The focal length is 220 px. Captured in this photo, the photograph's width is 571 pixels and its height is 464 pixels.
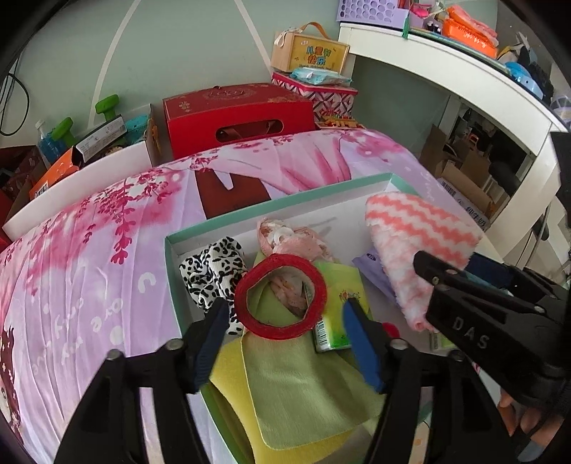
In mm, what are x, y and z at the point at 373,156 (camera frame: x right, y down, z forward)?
(158, -158, 343)

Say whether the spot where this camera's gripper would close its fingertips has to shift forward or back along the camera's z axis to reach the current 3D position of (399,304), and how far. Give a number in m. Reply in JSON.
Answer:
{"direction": "forward", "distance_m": 0.022}

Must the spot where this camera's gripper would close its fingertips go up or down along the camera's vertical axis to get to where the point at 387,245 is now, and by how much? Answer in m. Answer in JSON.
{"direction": "up", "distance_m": 0.035}

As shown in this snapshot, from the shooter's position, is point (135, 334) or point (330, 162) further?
point (330, 162)

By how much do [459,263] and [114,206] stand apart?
15.12 inches

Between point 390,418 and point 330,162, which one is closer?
point 390,418

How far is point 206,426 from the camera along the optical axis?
0.365 ft

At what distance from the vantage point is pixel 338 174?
0.297m

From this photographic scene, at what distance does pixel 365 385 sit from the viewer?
0.115 m

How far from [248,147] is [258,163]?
5.4 cm

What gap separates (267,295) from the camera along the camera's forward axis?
14.5 centimetres

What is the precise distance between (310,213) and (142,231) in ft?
0.633

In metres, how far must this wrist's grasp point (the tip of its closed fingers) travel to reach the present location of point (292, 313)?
0.017

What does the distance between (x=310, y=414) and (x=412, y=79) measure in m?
1.355

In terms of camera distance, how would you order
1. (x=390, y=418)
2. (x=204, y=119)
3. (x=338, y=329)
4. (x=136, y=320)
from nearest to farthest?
(x=390, y=418) → (x=338, y=329) → (x=136, y=320) → (x=204, y=119)

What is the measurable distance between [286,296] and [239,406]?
79mm

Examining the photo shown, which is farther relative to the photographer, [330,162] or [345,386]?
[330,162]

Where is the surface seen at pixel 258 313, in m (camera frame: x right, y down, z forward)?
(-0.017, 0.044, 0.135)

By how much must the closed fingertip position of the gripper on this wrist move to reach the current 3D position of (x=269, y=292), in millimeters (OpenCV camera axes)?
(-9, -3, 16)

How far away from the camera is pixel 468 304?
68mm

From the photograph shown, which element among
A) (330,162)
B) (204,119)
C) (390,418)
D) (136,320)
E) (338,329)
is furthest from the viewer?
(204,119)

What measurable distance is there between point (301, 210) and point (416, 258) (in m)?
0.134

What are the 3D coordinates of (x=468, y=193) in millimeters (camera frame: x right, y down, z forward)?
(569, -160, 488)

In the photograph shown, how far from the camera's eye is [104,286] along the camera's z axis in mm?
166

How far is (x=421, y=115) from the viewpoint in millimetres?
1002

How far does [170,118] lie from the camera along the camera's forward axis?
32.2 cm

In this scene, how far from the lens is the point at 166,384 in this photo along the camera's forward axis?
52 mm
